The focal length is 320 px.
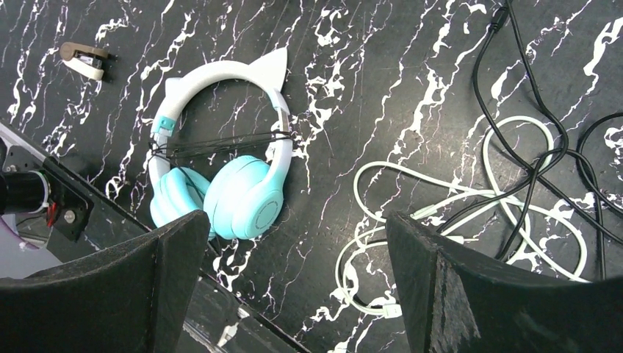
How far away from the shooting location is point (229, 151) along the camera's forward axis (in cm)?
39.0

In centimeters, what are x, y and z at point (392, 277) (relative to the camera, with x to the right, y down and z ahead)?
(8.3, 10.1, 32.9)

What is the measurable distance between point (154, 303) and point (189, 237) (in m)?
0.032

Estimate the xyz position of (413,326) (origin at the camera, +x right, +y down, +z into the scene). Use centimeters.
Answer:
(3.5, 5.1, 11.0)

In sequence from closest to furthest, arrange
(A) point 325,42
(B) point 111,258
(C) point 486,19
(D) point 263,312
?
(B) point 111,258, (C) point 486,19, (A) point 325,42, (D) point 263,312

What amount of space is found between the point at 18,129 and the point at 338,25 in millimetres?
547

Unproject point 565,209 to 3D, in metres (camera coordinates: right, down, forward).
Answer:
(0.225, 0.027, 0.279)

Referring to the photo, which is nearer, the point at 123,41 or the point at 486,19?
the point at 486,19

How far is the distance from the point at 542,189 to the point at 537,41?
135 millimetres

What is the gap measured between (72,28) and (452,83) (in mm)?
545

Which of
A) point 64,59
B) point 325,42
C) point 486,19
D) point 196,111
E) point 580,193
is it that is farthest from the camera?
point 64,59

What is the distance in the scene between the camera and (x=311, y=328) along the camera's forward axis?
1.174ft

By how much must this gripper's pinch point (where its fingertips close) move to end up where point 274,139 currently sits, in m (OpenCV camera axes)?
(-0.030, -0.058, 0.169)

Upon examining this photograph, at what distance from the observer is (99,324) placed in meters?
0.069

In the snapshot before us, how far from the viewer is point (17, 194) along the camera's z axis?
44.2 cm

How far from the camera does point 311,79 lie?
0.356 metres

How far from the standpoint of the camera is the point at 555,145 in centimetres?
28.2

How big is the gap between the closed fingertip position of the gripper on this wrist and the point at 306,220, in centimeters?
21.2

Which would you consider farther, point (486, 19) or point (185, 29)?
point (185, 29)

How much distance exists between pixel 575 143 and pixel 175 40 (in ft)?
1.505

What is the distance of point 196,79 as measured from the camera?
1.234ft

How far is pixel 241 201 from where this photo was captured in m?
0.306

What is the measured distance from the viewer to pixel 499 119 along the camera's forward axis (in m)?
0.297

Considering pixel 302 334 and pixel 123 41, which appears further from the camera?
pixel 123 41

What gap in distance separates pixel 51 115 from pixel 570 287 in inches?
25.29

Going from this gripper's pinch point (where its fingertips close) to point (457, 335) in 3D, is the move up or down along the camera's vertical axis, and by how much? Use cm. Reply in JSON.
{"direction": "down", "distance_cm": 2.0}

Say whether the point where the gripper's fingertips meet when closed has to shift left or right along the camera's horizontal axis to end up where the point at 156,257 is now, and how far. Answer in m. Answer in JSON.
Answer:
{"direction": "left", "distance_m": 0.040}
